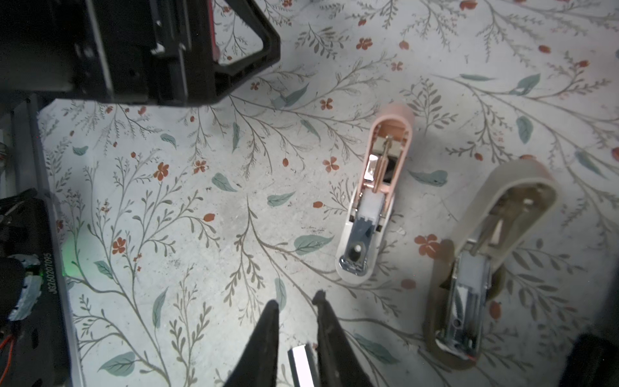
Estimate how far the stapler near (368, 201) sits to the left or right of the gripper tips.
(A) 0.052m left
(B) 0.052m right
(B) 0.052m right
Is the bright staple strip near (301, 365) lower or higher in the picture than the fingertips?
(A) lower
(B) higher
(A) lower
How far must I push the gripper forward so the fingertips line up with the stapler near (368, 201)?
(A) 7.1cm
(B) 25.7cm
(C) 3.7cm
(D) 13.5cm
(A) 7.1cm
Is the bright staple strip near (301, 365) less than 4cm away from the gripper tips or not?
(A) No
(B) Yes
(A) No
